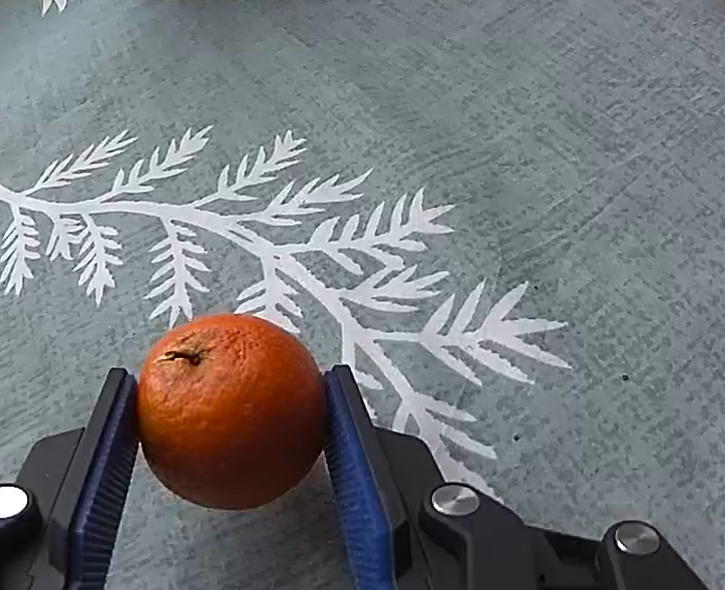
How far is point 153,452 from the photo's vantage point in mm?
108

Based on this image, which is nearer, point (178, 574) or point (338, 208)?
point (178, 574)

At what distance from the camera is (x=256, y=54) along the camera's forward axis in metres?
0.245

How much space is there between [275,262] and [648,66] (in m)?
0.137

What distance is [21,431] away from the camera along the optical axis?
16.2 centimetres

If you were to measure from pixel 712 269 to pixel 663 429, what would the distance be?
0.043 metres

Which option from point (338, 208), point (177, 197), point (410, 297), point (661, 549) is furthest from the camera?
point (177, 197)

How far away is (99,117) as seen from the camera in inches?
9.74

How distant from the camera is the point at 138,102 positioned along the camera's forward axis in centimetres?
24.6

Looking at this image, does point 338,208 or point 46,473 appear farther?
point 338,208

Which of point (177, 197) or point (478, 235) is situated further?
point (177, 197)

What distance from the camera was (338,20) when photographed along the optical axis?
0.798 feet

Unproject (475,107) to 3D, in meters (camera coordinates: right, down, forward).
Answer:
(0.038, -0.059, 0.191)

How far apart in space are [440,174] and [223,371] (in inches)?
3.85

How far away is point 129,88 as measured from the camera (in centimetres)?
25.4

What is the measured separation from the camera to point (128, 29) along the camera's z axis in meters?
0.289

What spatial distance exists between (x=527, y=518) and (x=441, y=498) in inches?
1.79

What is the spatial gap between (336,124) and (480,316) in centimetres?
9.2

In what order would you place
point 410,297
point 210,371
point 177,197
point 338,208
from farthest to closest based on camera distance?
1. point 177,197
2. point 338,208
3. point 410,297
4. point 210,371

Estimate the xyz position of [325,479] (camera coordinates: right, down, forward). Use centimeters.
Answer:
(-0.7, 4.2, 13.7)

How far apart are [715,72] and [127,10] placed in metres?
0.312

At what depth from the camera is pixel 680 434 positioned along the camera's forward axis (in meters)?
0.119

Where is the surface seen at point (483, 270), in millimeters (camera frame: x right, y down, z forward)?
(31, -6, 156)
